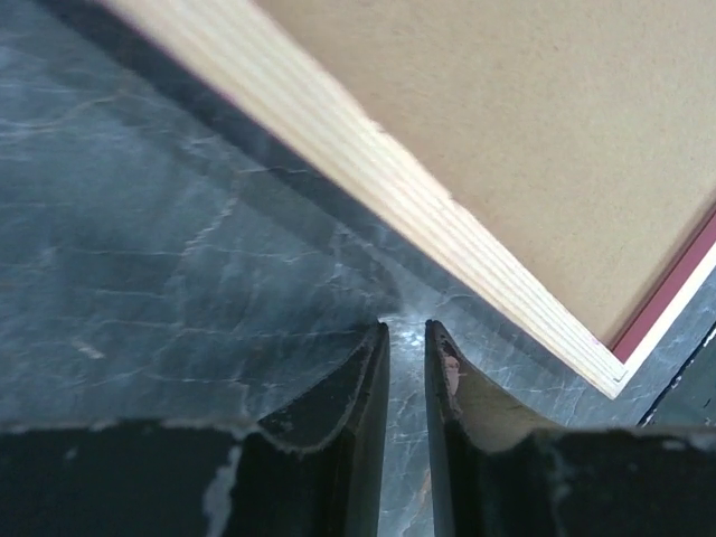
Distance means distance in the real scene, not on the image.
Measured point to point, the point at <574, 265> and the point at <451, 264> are 2.8 inches apart.
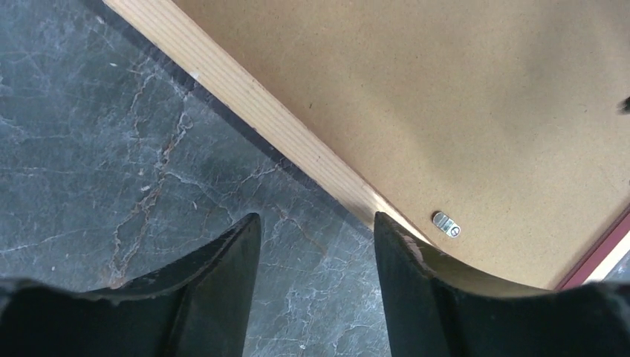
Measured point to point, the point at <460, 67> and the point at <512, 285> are 4.7 inches apart.
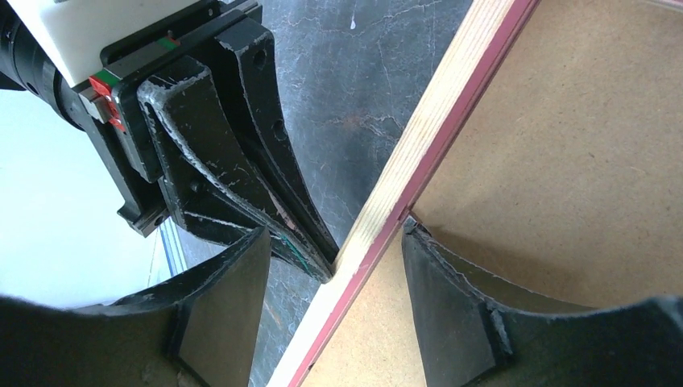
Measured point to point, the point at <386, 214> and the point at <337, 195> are 2.5 inches apart.
